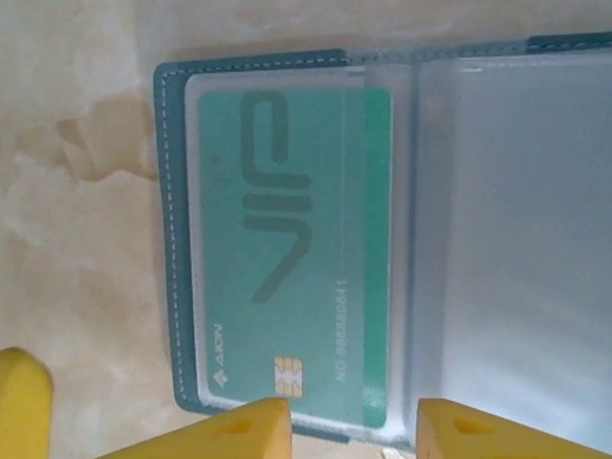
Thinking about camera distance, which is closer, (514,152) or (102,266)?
(514,152)

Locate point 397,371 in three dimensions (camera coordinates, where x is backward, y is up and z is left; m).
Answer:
(-0.134, -0.035, -0.023)

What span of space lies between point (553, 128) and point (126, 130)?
12.5 cm

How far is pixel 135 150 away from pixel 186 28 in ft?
0.133

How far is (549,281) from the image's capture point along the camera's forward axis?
116mm

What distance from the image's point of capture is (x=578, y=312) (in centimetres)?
11.4

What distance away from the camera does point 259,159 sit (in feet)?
0.467

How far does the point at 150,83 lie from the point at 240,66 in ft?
0.116

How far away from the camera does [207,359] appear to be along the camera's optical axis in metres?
0.158

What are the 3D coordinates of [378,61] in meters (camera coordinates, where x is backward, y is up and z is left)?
(-0.133, 0.042, -0.018)

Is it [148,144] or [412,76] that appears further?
[148,144]

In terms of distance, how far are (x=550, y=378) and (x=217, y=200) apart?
9.5 centimetres

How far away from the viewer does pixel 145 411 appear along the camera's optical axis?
0.601 ft

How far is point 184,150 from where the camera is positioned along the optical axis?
0.506 feet

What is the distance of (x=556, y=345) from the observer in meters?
0.117

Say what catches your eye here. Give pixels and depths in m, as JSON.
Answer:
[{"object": "card holder", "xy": [462, 70], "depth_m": 0.121}, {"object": "teal credit card", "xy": [290, 258], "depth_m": 0.142}]

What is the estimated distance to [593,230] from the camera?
0.110 m

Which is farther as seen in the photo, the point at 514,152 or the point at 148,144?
the point at 148,144
